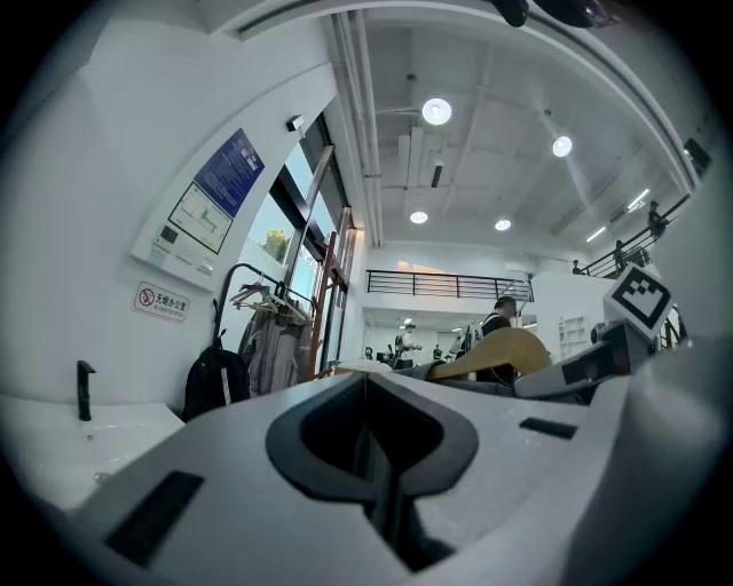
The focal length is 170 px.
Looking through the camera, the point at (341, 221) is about 394.8 cm away.
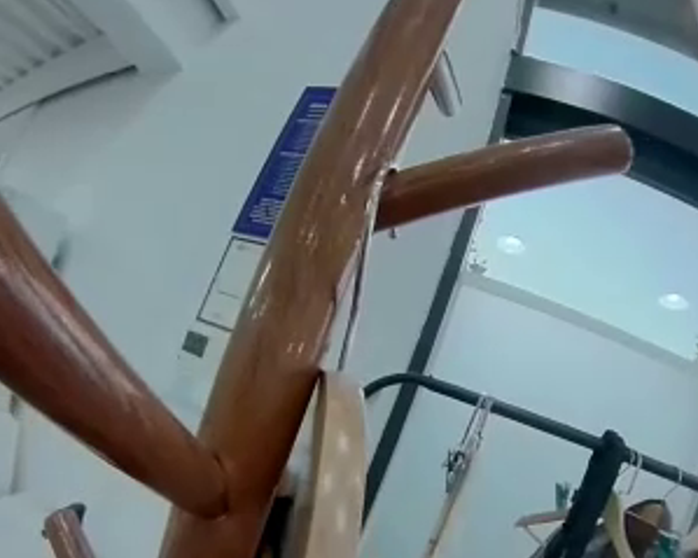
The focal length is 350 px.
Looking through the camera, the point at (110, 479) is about 68.2 cm away.
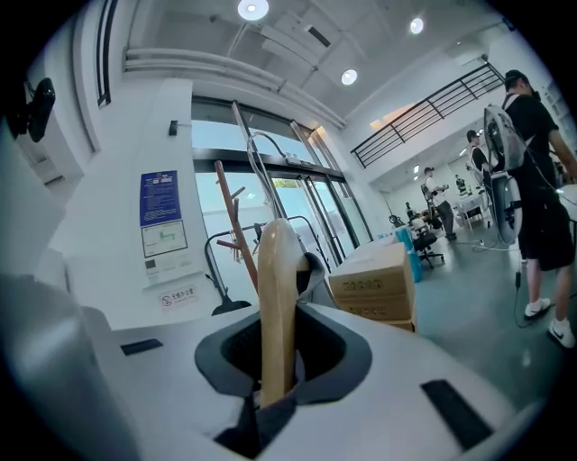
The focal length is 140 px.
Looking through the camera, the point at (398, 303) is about 42.9 cm away.
